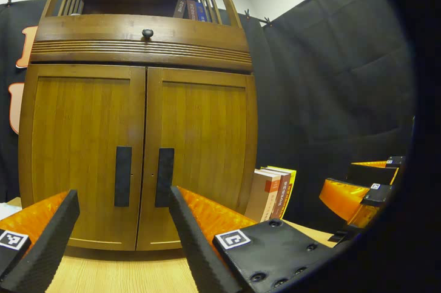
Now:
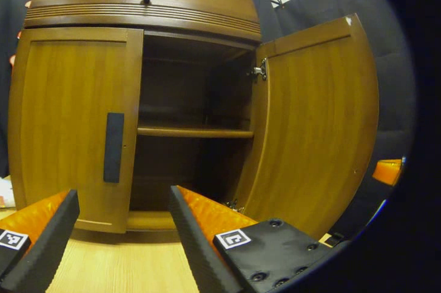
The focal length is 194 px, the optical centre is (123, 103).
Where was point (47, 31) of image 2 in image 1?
[54, 67]
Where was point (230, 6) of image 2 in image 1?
[223, 38]
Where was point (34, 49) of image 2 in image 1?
[42, 85]
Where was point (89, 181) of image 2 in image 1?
[99, 207]
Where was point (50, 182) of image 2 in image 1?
hidden
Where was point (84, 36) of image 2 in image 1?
[90, 73]
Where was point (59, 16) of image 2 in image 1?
[65, 52]
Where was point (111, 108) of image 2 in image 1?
[119, 141]
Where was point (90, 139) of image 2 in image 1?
[100, 170]
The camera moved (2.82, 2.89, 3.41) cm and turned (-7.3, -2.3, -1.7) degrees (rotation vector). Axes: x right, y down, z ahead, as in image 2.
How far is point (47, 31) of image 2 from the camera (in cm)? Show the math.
In image 1: (54, 67)
Lens distortion: too large to triangulate
Depth by eye ≈ 38.3 cm
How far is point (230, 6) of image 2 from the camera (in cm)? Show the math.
In image 1: (223, 38)
Lens distortion: too large to triangulate
Depth by eye ≈ 36.8 cm
